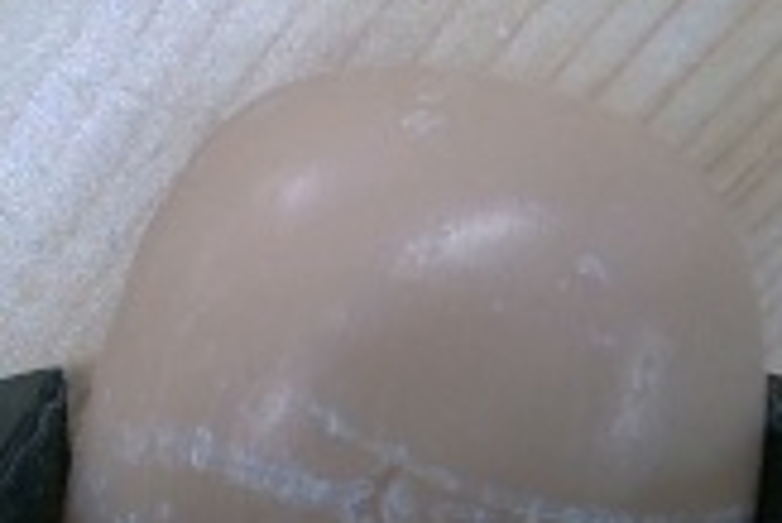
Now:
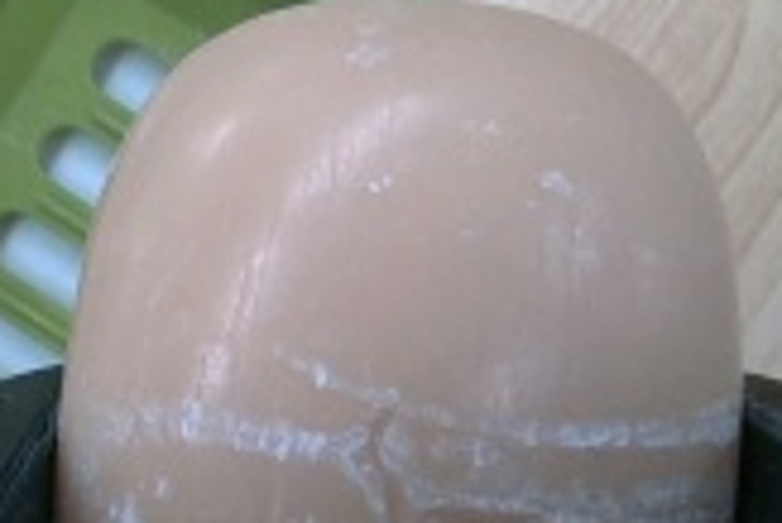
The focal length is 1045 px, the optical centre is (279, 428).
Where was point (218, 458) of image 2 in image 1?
moved
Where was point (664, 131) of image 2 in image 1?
moved
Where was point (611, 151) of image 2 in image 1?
moved
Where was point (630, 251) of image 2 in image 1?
moved
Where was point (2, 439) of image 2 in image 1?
on the gripper
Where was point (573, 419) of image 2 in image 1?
moved
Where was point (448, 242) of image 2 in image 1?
moved
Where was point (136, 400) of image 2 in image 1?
moved
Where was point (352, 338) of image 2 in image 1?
moved
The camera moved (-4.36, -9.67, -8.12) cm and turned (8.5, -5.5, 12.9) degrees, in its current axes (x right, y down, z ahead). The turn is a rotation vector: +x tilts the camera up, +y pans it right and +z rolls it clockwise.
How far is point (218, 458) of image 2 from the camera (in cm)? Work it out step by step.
Same point in image 1: it moved, so can't triangulate
Depth by eye ≈ 6.6 cm
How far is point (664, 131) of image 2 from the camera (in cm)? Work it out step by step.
Same point in image 1: it moved, so can't triangulate
Depth by eye ≈ 7.3 cm
